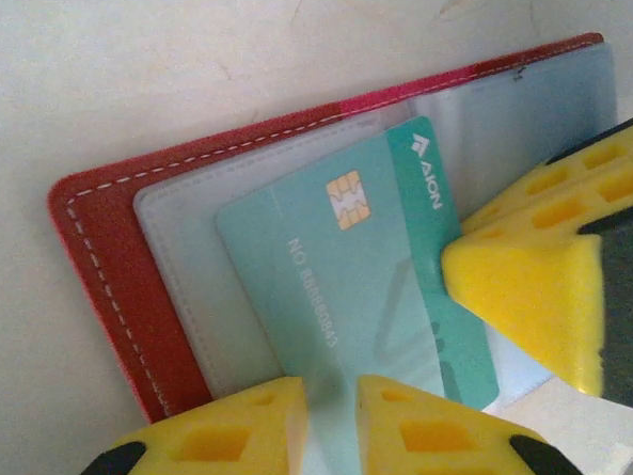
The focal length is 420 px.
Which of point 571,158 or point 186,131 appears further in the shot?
point 571,158

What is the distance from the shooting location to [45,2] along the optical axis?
6.8cm

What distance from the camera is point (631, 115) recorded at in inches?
6.08

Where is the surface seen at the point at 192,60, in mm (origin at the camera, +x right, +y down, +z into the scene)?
(-23, -34, 80)

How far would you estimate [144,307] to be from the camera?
79 millimetres

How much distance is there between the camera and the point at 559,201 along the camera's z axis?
3.53 inches

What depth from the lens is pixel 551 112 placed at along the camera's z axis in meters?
0.124

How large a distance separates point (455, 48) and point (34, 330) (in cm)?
11.4

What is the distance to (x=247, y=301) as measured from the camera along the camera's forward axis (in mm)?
86

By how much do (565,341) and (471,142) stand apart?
0.055 m

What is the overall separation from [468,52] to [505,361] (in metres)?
0.090

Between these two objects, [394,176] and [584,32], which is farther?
[584,32]

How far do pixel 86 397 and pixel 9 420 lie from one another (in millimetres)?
12

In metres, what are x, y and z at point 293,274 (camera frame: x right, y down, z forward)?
(-0.005, 0.008, 0.088)

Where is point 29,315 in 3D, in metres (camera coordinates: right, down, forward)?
(-0.050, 0.014, 0.073)

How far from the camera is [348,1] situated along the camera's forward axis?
0.093 meters

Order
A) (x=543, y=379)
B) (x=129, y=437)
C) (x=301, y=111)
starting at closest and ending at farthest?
(x=129, y=437)
(x=301, y=111)
(x=543, y=379)

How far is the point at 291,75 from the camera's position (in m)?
0.089

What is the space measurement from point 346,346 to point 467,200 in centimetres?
5.1

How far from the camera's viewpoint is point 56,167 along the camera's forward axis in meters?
0.072

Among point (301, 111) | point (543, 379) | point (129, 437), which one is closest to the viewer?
point (129, 437)

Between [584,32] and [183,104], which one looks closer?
[183,104]

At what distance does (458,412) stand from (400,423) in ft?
0.034
